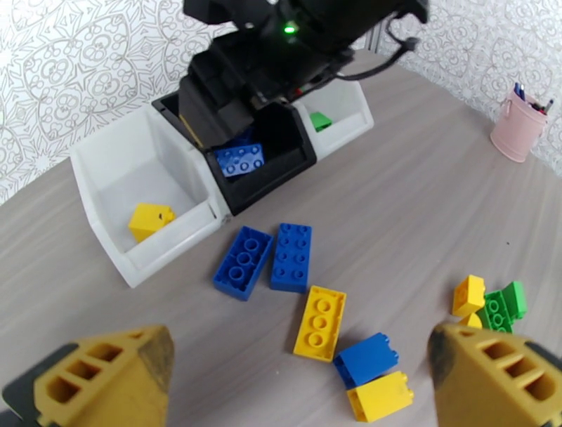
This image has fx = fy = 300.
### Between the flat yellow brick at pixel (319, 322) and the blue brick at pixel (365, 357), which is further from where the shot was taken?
the flat yellow brick

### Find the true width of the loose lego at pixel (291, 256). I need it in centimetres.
~3.2 centimetres

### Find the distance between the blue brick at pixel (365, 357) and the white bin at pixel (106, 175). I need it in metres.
~0.352 metres

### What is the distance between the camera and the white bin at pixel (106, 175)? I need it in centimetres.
~31.7 centimetres

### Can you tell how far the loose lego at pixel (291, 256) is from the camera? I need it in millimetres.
~265 millimetres

